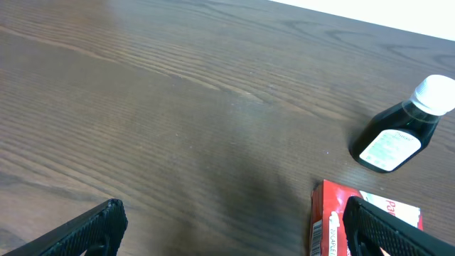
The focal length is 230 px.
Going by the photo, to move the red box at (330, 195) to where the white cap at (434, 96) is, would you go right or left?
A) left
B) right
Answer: B
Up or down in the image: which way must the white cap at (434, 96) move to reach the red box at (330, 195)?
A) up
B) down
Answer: B
